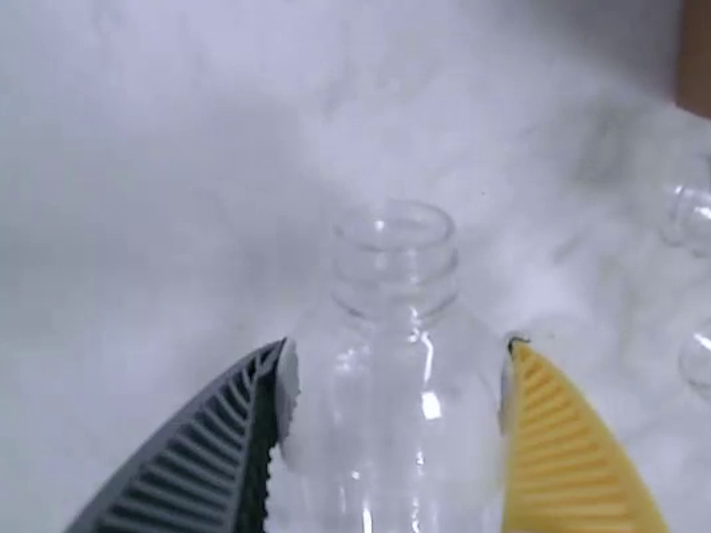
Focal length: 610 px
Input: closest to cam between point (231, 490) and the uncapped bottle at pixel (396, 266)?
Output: Point (231, 490)
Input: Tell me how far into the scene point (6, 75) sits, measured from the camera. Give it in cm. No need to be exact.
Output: 12 cm
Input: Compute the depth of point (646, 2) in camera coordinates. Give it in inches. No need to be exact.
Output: 5 in
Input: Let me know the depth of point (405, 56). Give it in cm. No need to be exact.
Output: 12 cm
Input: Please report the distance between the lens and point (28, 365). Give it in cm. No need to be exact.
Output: 15 cm
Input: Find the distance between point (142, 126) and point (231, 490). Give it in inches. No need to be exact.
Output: 3 in
